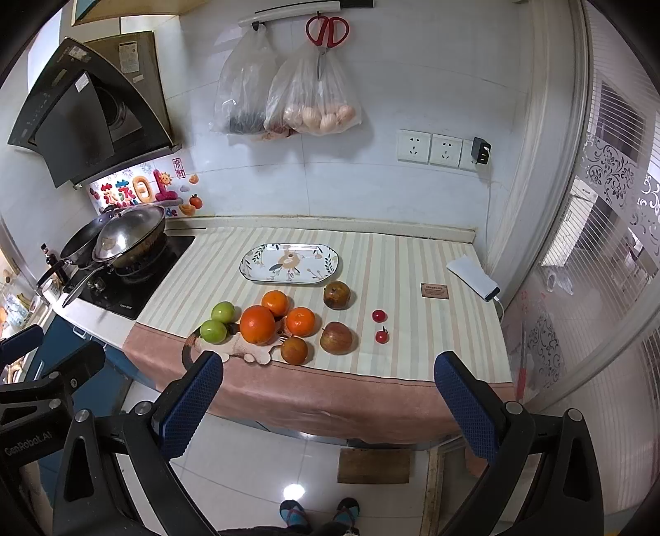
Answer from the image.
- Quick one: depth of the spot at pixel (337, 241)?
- Around 31.0 in
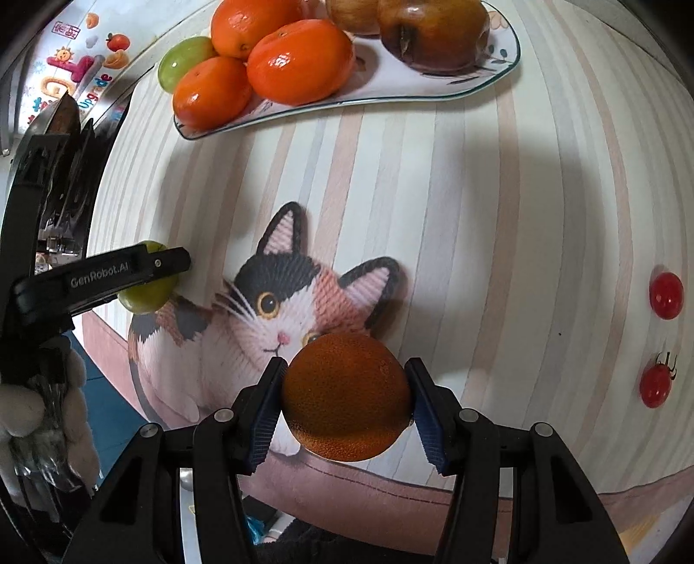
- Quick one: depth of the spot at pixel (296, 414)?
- Around 3.5 in
